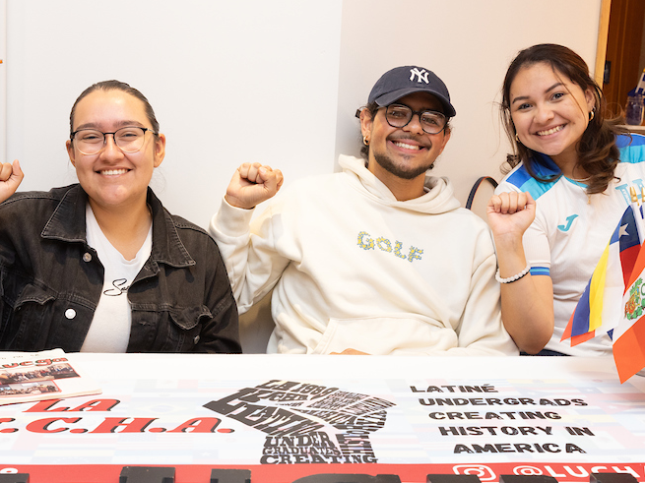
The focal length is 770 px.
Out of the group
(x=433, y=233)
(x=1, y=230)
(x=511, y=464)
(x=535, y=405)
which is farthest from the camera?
(x=433, y=233)

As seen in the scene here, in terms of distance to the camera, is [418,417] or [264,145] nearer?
[418,417]

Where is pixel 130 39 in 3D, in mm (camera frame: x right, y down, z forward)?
(-525, -550, 2089)

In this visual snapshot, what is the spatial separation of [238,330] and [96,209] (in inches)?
19.1

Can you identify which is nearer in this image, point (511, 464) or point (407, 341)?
point (511, 464)

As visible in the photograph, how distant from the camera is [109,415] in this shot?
120cm

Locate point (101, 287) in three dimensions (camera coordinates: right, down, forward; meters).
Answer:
(-0.51, 0.11, 1.76)

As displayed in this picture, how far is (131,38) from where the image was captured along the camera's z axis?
2087 millimetres

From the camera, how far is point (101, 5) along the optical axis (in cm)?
206

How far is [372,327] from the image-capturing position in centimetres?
197

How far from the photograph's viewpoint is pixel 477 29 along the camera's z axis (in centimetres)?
246

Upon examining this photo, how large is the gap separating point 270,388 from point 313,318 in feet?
2.22

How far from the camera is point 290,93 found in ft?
7.05

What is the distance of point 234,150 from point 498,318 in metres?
0.86

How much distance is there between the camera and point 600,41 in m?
2.76

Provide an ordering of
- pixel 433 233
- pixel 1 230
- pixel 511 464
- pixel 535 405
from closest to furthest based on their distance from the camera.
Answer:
pixel 511 464 < pixel 535 405 < pixel 1 230 < pixel 433 233

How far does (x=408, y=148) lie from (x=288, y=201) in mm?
346

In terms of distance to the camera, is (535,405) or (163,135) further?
(163,135)

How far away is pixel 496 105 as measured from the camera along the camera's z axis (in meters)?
2.55

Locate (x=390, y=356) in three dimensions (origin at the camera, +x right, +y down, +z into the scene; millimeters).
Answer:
(136, 232, 1552)

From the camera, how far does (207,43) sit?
212 centimetres

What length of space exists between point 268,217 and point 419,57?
2.38 ft

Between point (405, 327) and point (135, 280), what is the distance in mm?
688
